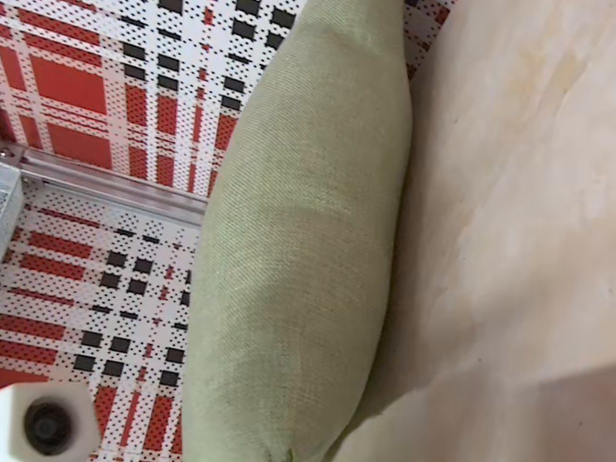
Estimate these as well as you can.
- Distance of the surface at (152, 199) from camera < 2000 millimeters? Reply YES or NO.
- YES
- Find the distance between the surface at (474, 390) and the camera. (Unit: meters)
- 0.277 meters
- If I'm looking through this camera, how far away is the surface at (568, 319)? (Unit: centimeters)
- 21.3 centimeters
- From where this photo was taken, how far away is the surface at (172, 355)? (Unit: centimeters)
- 82.6 centimeters
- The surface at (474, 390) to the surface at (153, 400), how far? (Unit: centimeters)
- 60.9 centimeters
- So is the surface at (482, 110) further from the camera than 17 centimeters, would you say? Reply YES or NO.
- YES
